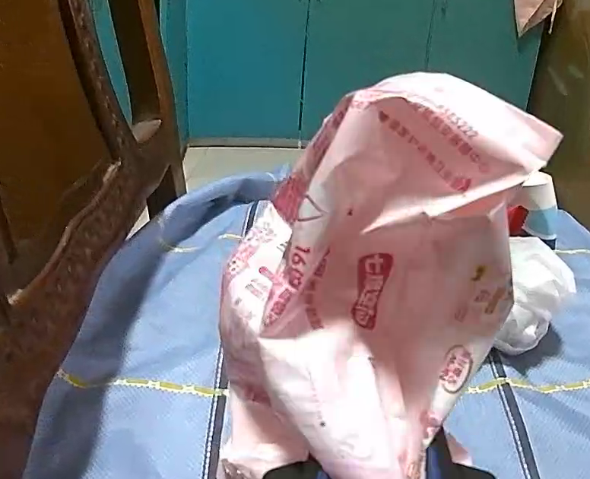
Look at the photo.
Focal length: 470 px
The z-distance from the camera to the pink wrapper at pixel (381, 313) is 10.0 cm.
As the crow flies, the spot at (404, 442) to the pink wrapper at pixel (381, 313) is 2.9 cm.
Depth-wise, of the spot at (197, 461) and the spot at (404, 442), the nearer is the spot at (404, 442).
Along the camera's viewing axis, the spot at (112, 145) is 28.1 cm out.
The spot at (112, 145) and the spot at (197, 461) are 19.6 cm apart.
